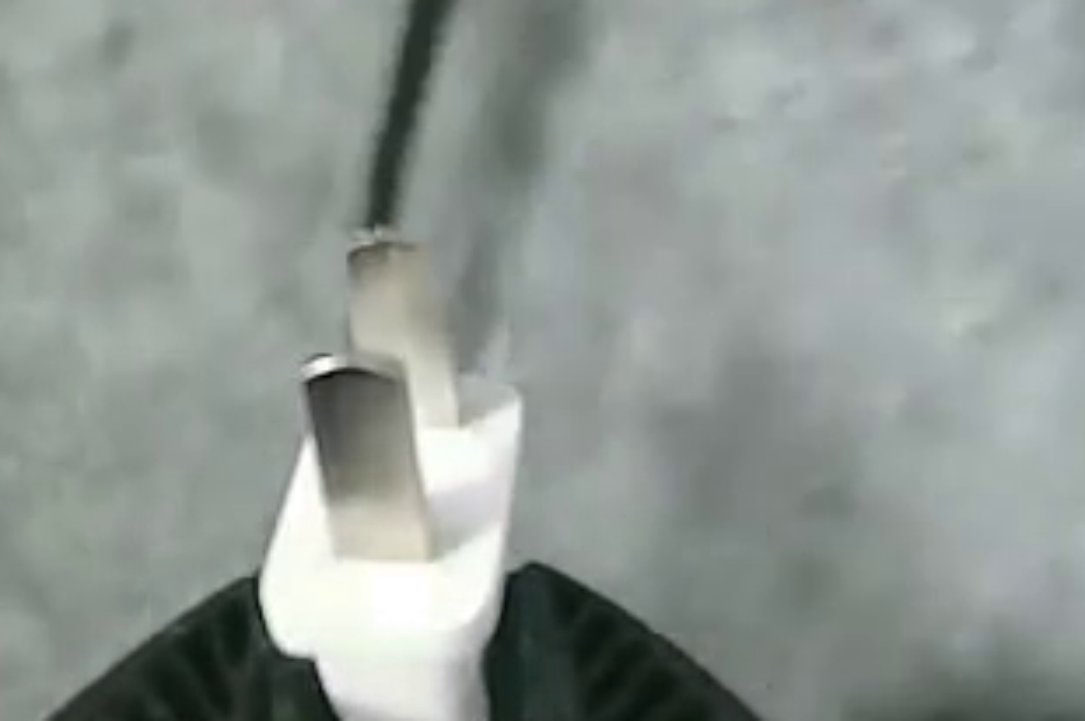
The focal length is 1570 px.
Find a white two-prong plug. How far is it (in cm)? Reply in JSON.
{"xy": [390, 547], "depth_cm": 11.0}
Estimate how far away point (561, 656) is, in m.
0.114
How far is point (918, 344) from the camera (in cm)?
12.6
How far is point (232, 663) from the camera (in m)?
0.110
